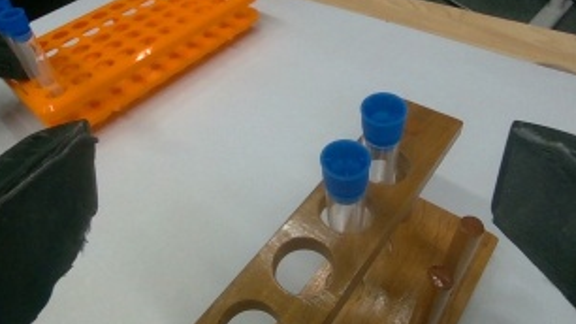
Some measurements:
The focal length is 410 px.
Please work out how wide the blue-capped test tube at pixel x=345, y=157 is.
roughly 1.3 centimetres

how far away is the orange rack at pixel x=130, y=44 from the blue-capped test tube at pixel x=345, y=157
roughly 28.4 centimetres

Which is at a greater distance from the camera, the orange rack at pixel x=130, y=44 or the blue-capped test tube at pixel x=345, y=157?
the orange rack

